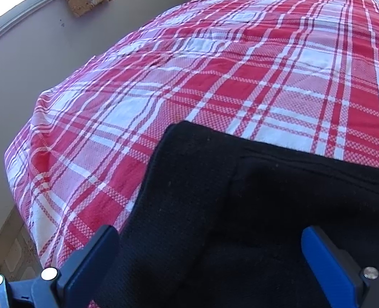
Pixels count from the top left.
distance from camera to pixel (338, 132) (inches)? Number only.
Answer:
5.4
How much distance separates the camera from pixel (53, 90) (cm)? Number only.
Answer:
40.9
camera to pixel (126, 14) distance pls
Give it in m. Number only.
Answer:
1.210
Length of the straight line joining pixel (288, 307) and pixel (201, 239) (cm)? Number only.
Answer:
5.8
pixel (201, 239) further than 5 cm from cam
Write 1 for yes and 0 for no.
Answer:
1
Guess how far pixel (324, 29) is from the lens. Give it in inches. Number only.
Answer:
10.3
